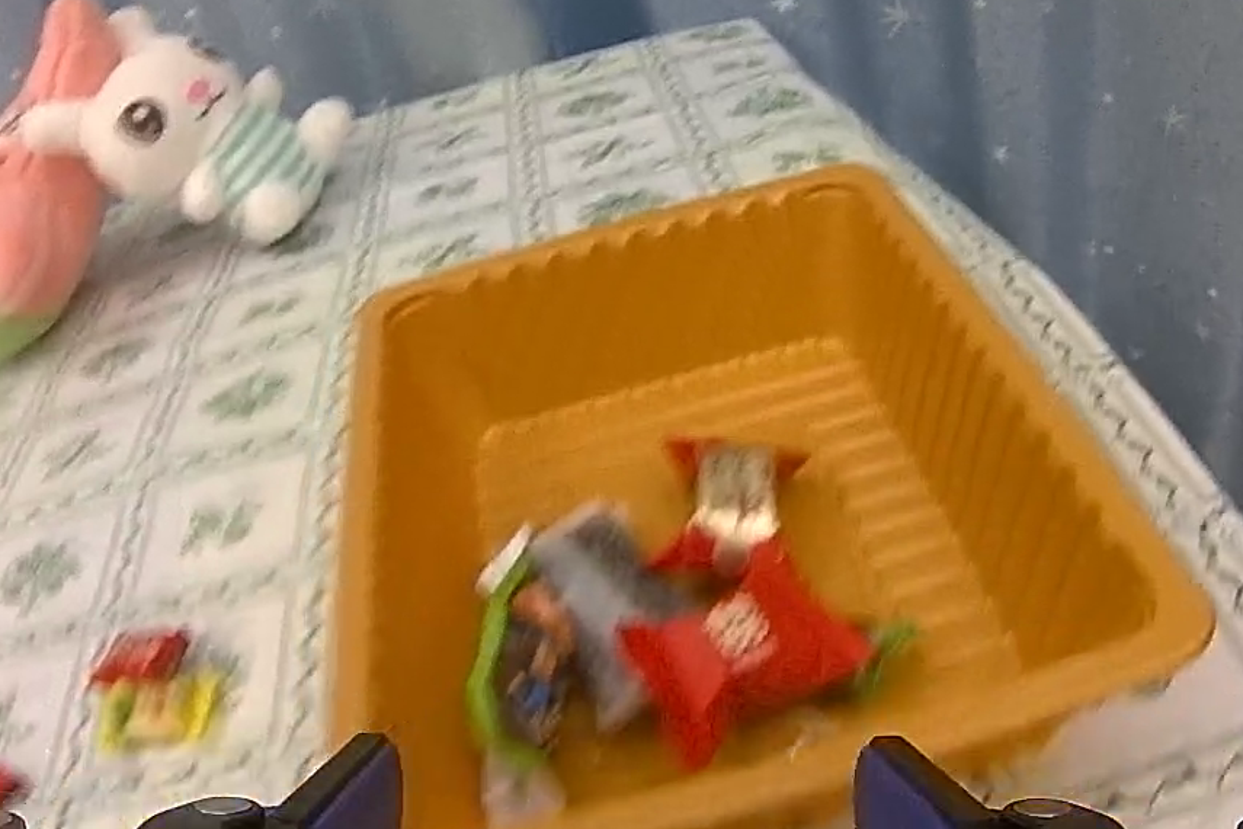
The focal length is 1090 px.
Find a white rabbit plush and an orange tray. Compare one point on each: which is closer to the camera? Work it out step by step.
White rabbit plush: at (175, 122), depth ≈ 58.3 cm
Orange tray: at (795, 313), depth ≈ 44.0 cm
Comparison: 44.0 < 58.3
Closer to the camera: orange tray
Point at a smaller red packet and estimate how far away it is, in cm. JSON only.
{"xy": [141, 655], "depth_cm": 37.3}
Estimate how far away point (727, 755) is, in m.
0.30
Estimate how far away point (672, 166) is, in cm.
59.2
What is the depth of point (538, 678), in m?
0.30
